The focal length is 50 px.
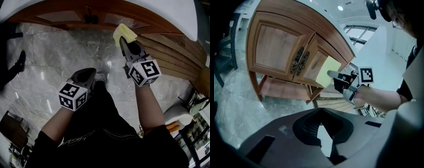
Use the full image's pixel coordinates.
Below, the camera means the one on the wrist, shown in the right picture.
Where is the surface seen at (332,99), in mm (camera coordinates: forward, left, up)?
(855, -218, -280)

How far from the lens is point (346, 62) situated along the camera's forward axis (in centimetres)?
30.0

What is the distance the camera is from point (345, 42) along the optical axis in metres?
0.198

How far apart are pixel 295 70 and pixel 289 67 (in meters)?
0.030

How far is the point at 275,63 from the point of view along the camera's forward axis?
0.180m

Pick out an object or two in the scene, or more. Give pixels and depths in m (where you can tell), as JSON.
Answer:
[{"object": "low shelf", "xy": [279, 90], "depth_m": 0.413}, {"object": "cloth", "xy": [325, 72], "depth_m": 0.234}, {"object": "wooden cabinet", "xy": [276, 49]}]

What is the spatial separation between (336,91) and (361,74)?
3.149 feet

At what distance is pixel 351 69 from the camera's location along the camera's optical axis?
6.430 ft

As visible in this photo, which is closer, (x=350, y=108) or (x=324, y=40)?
(x=324, y=40)

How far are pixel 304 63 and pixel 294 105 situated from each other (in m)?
0.527

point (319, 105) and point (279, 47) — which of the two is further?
point (319, 105)

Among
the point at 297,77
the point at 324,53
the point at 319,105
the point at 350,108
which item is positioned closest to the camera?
the point at 324,53

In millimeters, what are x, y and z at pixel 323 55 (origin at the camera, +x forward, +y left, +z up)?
(234, -20, 147)

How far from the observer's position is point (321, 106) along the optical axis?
25.67 inches

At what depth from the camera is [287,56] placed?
18.0cm

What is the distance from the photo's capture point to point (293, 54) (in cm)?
18.2

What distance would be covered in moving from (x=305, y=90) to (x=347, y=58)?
0.564 metres

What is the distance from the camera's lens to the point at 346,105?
1093 millimetres
